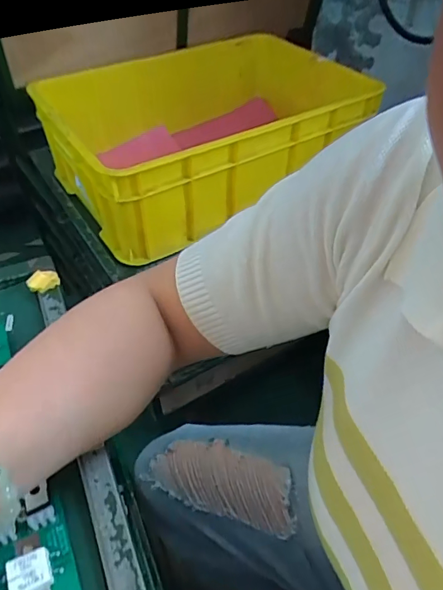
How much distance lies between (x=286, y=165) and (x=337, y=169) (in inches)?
24.52

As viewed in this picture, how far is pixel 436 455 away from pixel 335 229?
0.14 m

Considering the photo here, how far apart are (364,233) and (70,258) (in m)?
0.95

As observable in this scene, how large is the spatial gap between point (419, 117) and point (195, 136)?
3.392 ft

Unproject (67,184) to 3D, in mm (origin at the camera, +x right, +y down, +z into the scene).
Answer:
(-343, -246, 990)

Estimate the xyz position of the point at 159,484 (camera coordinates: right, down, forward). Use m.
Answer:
(-0.084, 0.258, 0.604)

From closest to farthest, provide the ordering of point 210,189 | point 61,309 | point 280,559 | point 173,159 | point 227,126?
point 61,309
point 280,559
point 173,159
point 210,189
point 227,126

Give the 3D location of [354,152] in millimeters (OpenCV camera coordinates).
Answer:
(81, -87, 271)

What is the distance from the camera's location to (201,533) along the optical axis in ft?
1.90

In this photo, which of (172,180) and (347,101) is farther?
(347,101)

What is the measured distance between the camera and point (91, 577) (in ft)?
0.88

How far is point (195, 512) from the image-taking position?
581 mm

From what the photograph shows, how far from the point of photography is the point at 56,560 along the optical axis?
0.887ft

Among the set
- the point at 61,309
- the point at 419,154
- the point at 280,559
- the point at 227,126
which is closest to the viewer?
the point at 419,154

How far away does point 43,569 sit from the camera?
26.0 cm

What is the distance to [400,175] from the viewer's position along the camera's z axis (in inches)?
9.72

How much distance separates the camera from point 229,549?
55.4cm

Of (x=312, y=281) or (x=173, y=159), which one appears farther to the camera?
(x=173, y=159)

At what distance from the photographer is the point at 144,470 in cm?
62.9

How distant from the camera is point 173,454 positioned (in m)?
0.62

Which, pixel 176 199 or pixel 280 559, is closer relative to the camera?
pixel 280 559

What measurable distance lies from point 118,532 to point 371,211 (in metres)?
0.25
